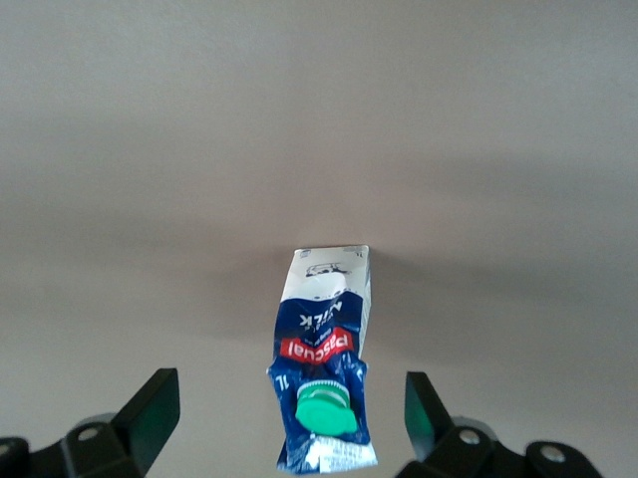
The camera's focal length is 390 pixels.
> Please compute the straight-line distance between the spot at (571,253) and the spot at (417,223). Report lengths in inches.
6.0 in
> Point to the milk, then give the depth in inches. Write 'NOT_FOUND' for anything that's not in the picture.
(325,367), 8.8 in
